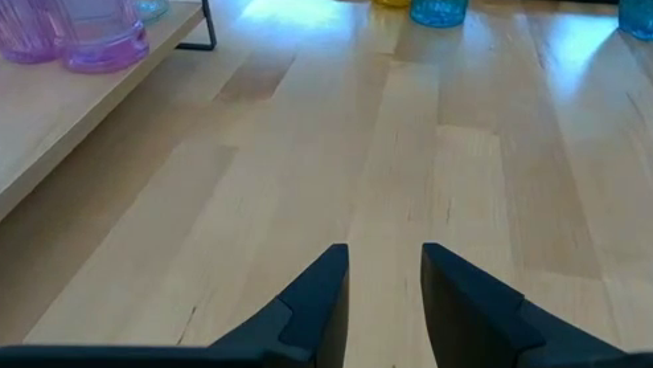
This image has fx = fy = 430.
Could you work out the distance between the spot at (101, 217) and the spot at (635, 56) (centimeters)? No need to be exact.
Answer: 49 cm
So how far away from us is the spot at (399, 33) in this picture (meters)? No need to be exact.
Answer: 0.46 m
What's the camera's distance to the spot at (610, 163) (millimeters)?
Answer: 291 mm
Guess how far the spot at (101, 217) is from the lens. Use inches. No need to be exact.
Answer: 11 in
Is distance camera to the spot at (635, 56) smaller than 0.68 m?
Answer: yes
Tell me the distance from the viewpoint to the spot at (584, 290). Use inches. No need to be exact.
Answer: 9 in
